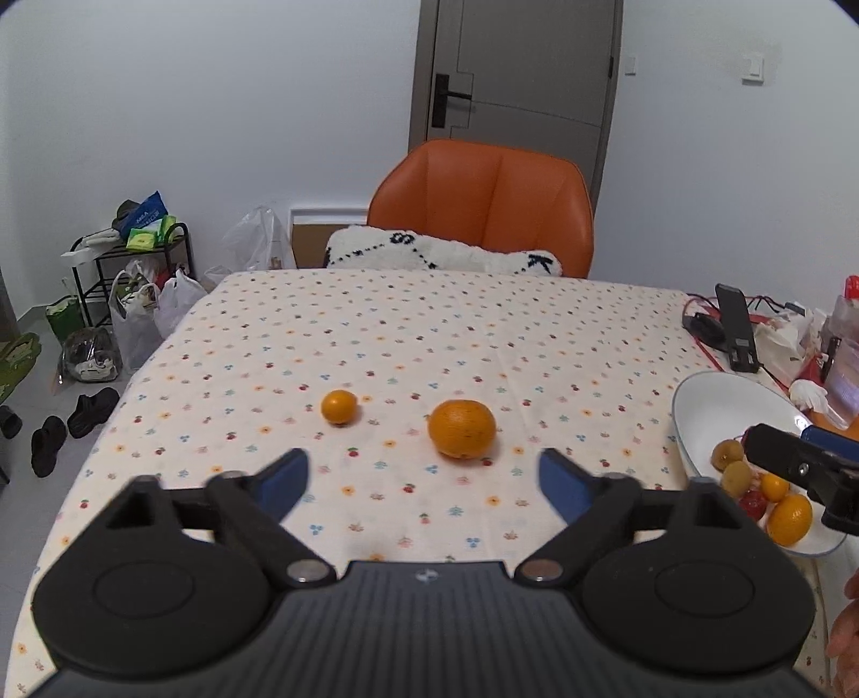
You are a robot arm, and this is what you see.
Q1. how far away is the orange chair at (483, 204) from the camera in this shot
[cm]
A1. 81.7

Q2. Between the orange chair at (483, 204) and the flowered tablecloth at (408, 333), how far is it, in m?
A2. 0.548

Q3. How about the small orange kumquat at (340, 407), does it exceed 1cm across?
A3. yep

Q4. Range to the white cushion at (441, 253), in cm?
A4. 76.0

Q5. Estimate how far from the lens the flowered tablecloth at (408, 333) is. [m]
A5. 0.387

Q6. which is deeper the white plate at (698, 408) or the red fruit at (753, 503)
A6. white plate

